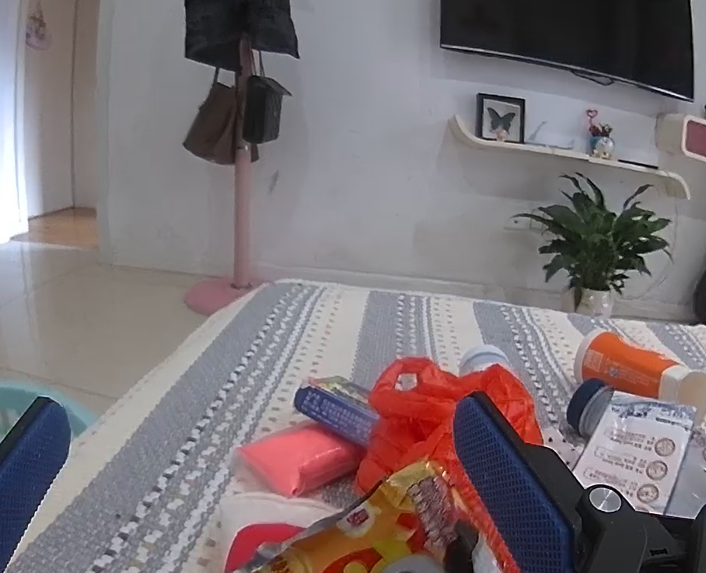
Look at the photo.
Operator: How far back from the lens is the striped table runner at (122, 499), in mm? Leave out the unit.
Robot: 211
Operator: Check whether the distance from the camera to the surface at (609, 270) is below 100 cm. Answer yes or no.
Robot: No.
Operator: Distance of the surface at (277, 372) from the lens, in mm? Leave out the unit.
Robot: 367
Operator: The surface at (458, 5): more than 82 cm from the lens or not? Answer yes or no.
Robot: Yes.
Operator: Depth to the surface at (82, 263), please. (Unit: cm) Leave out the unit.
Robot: 183.8
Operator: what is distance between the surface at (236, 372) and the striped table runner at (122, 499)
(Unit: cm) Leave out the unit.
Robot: 15.8
